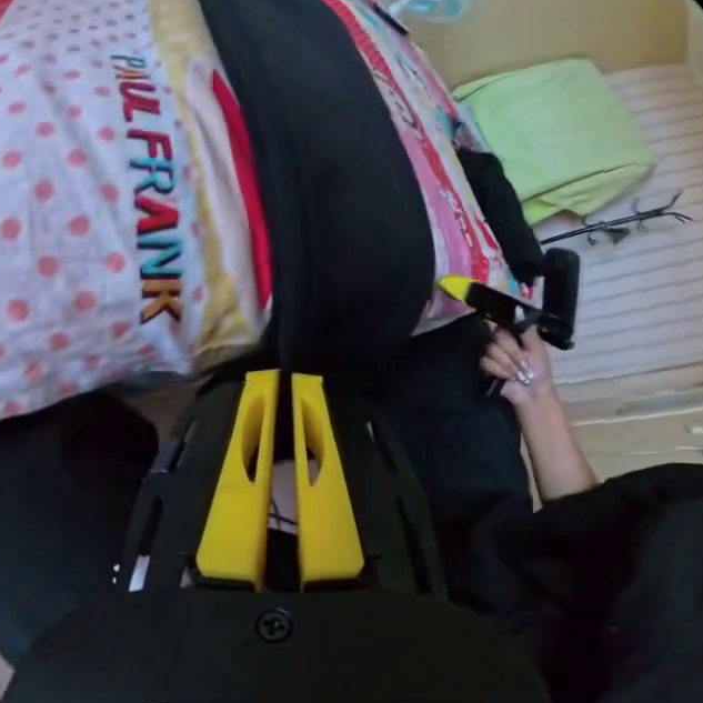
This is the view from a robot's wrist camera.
depth at the black pants at pixel column 317, row 171 = 20 centimeters.
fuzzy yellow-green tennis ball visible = N.
